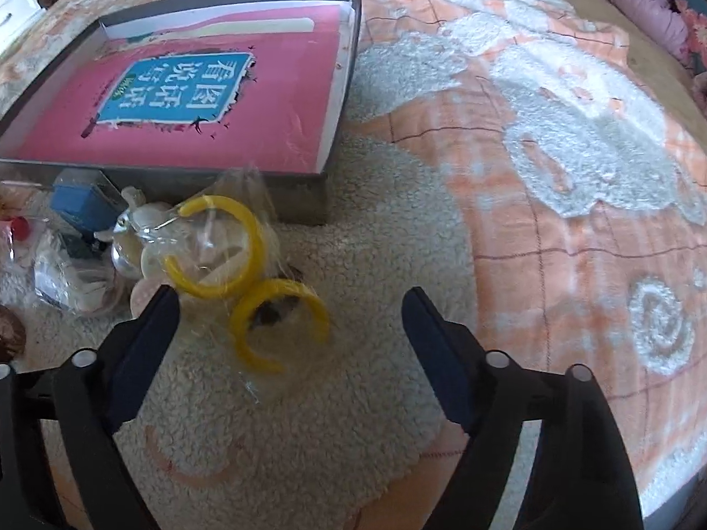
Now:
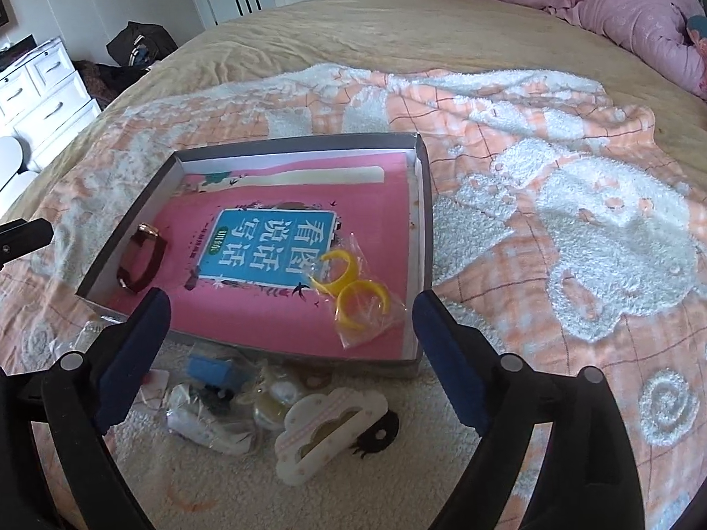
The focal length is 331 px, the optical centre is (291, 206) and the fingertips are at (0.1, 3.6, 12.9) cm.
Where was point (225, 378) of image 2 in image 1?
[84, 206]
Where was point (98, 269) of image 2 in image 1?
[0, 132]
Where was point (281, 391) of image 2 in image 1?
[143, 219]
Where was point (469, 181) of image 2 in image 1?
[410, 36]
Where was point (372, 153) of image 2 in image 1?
[302, 5]
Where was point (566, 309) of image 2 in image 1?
[529, 169]
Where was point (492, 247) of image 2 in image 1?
[433, 92]
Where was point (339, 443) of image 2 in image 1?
[212, 298]
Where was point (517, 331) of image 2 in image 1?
[466, 179]
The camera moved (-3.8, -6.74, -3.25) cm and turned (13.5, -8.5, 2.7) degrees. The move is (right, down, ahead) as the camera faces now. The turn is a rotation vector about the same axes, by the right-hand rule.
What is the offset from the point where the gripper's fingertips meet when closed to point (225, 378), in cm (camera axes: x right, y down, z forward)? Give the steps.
In image 1: (84, 206)
Lens distortion: too large to triangulate
Estimated depth ≈ 18.1 cm
Right of the camera ≈ -4.0 cm
Down from the camera ≈ 10.6 cm
Offset = (right, down, depth) - fingertips = (-4.0, 10.6, 18.1) - (0.1, 3.6, 12.9) = (-4.1, 7.0, 5.2) cm
Between the fingers? no
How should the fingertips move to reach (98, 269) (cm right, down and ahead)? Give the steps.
In image 1: (0, 132)
Lens distortion: too large to triangulate
Estimated depth ≈ 29.1 cm
Right of the camera ≈ -19.7 cm
Down from the camera ≈ 6.4 cm
Offset = (right, down, depth) - fingertips = (-19.7, 6.4, 29.1) - (0.1, 3.6, 12.9) = (-19.8, 2.8, 16.2) cm
Between the fingers? no
